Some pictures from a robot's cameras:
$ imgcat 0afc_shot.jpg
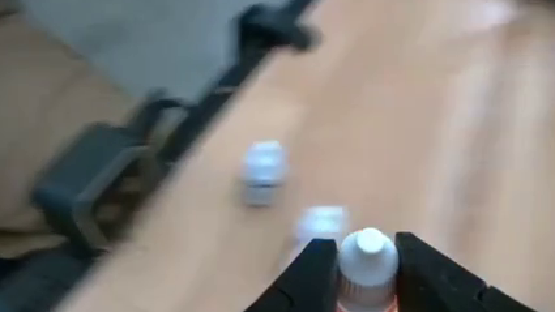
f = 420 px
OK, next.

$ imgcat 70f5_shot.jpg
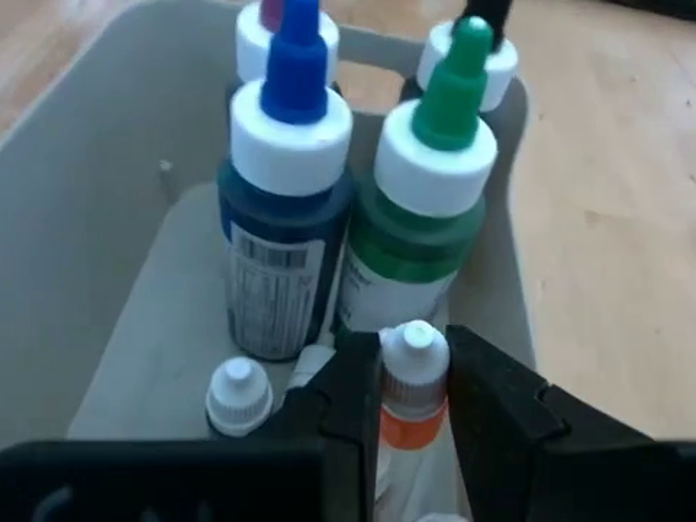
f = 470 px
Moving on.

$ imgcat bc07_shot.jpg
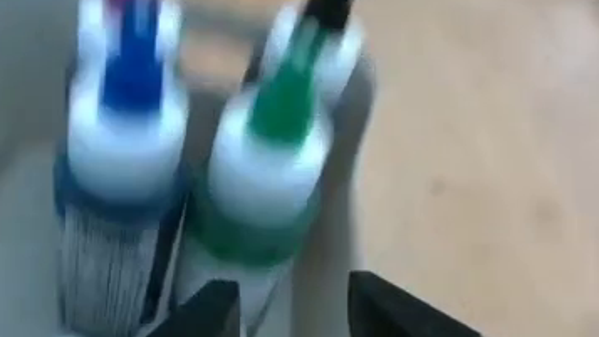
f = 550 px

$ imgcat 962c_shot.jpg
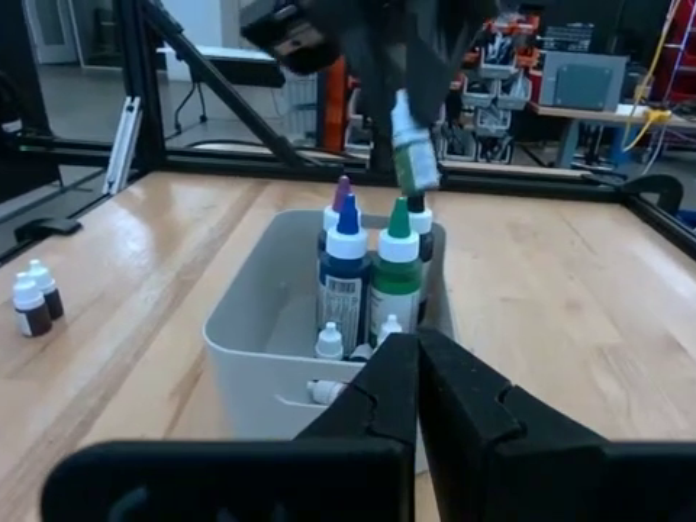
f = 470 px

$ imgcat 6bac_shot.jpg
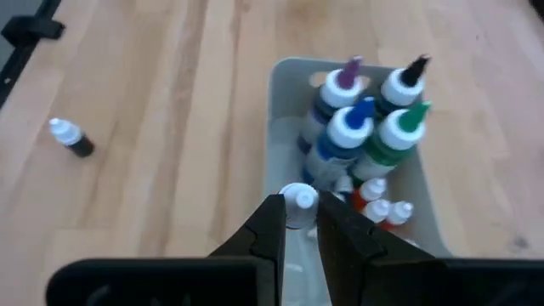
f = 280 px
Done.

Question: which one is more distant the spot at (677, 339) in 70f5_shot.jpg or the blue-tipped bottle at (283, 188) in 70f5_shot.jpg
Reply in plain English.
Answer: I think the spot at (677, 339) in 70f5_shot.jpg.

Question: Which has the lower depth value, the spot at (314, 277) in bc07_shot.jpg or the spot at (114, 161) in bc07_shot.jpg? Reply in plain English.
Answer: Going with the spot at (114, 161) in bc07_shot.jpg.

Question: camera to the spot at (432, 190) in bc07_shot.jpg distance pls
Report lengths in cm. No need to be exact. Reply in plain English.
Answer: I'd estimate 28 cm.

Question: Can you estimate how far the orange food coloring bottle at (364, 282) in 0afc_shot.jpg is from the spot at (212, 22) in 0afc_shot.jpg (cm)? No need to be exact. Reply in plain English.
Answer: I'd say 158 cm.

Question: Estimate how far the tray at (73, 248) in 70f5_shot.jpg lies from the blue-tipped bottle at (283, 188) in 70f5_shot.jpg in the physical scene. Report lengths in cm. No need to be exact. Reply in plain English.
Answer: Estimated: 8 cm.

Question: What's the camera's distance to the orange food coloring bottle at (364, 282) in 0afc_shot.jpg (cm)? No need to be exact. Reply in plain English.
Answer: It's about 9 cm away.

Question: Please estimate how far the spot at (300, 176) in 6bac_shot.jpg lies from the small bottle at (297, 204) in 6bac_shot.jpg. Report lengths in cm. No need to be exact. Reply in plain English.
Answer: 17 cm

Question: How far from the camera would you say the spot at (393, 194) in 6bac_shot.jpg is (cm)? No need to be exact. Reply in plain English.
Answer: Around 27 cm.

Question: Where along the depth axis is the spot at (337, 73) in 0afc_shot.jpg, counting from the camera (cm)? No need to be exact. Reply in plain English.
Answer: It's 32 cm away.

